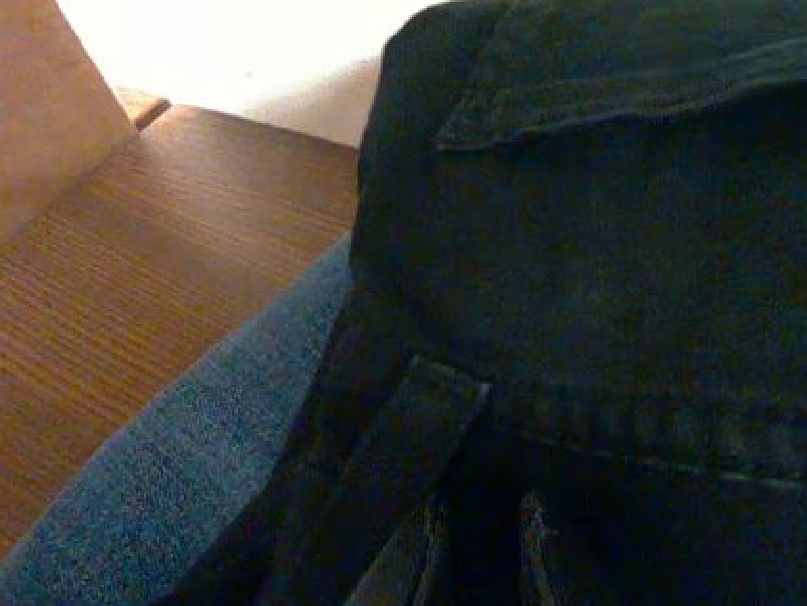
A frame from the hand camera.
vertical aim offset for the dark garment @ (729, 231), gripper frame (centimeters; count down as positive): -4.4
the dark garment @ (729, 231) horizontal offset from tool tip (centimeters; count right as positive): 3.3
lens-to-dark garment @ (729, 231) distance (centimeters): 8.5
